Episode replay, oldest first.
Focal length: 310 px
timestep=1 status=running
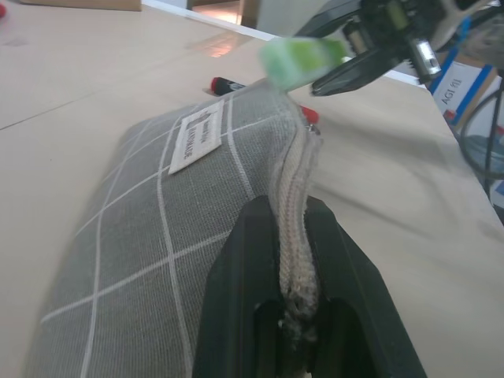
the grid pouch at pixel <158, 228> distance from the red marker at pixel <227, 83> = 257 millimetres
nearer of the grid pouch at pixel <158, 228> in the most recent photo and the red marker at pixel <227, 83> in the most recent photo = the grid pouch
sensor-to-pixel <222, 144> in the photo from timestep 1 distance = 125 millimetres
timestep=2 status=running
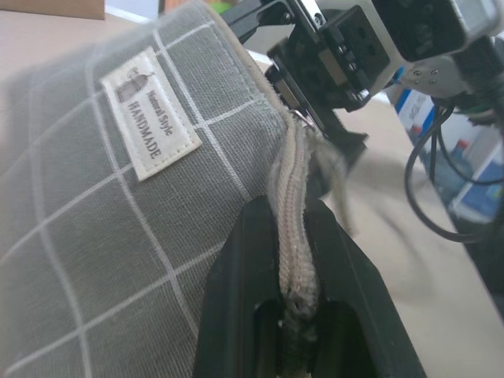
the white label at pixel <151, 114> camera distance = 114 millimetres
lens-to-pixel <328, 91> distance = 156 millimetres
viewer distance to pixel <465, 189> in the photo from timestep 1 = 285 millimetres
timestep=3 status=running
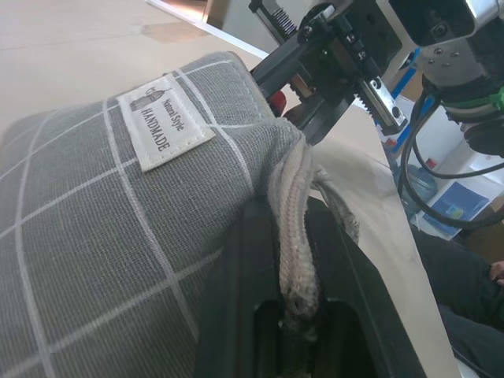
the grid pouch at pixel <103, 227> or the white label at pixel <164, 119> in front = the grid pouch
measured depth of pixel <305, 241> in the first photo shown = 66 millimetres
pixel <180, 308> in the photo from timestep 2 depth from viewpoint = 87 millimetres
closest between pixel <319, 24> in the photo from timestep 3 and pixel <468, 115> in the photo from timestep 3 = pixel <319, 24> in the photo from timestep 3
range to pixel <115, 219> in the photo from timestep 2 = 103 millimetres
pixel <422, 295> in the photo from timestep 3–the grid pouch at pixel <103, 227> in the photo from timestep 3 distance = 212 millimetres
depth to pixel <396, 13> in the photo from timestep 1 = 203 millimetres
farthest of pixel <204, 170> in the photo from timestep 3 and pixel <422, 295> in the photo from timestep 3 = pixel <422, 295> in the photo from timestep 3
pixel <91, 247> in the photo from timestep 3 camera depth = 86 millimetres
